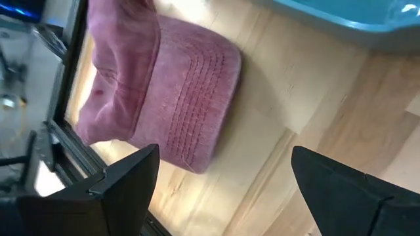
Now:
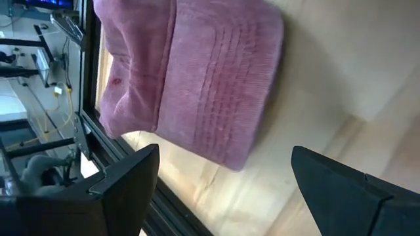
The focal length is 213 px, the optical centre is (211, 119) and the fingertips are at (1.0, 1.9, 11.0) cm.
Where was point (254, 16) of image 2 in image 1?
[221, 51]
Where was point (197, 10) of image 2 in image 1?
[177, 42]
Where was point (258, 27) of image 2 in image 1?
[223, 59]
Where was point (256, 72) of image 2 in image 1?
[220, 91]
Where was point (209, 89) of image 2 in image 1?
[183, 102]
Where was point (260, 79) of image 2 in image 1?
[222, 96]
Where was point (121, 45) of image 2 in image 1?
[110, 62]
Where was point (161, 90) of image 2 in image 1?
[142, 101]
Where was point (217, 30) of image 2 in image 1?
[192, 58]
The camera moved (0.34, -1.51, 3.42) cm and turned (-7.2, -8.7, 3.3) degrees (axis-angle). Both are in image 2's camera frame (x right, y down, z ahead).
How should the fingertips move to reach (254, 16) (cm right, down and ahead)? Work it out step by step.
Same point in image 1: (221, 51)
Lens distortion: small
With the camera's turn undone = (221, 51) rotated by (7.2, 8.7, -3.3) degrees = (250, 17)
Parallax in x = 250 − 254 = -4 px, too small to triangulate
Estimated depth ≈ 12.5 cm
Right of the camera = (x − centre x) × depth ÷ focal length = (254 − 211) × 12.5 ÷ 213 = 2.5 cm
Down from the camera = (y − centre y) × depth ÷ focal length = (16 − 119) × 12.5 ÷ 213 = -6.0 cm
Offset = (right, down, depth) − fingertips = (2.5, -6.0, 12.5) − (1.0, 1.9, 11.0) = (1.5, -7.9, 1.5) cm
Would the fingertips close on that exact spot? no
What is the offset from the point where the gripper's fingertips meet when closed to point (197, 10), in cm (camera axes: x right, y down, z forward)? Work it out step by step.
Same point in image 1: (177, 42)
Lens distortion: small
With the camera's turn undone = (177, 42) rotated by (7.2, 8.7, -3.3) degrees = (203, 13)
Parallax in x = 203 − 197 = 6 px, too small to triangulate
Estimated depth ≈ 13.4 cm
Right of the camera = (x − centre x) × depth ÷ focal length = (197 − 211) × 13.4 ÷ 213 = -0.9 cm
Down from the camera = (y − centre y) × depth ÷ focal length = (10 − 119) × 13.4 ÷ 213 = -6.9 cm
Offset = (right, down, depth) − fingertips = (-0.9, -6.9, 13.4) − (1.0, 1.9, 11.0) = (-1.9, -8.8, 2.4) cm
Would the fingertips close on that exact spot? no
